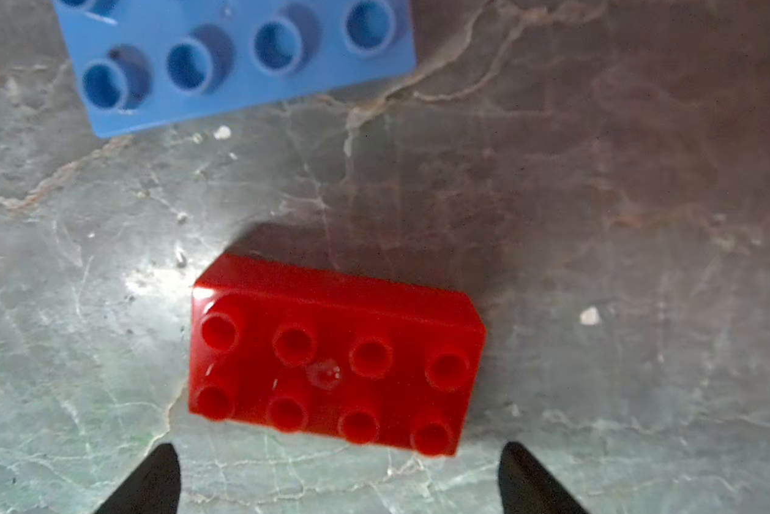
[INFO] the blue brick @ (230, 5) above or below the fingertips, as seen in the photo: Above
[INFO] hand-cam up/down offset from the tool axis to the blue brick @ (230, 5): Up 89 mm
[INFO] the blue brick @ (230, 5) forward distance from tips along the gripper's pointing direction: 21 mm
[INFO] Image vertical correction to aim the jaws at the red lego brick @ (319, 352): Up
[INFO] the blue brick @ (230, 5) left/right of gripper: Left
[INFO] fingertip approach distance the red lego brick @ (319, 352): 8 mm
